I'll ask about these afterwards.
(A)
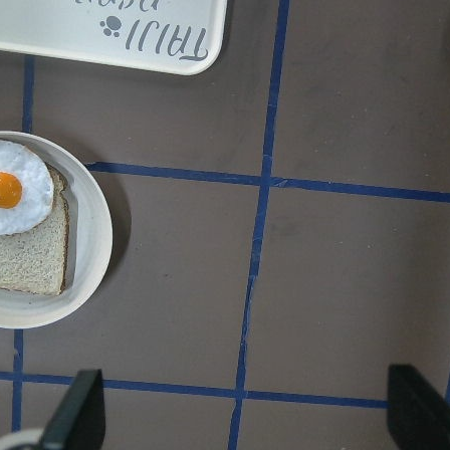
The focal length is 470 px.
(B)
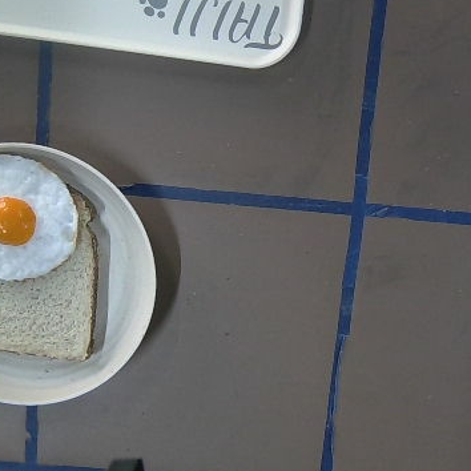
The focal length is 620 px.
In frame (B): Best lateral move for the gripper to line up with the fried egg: left.
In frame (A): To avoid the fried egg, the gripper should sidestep right.
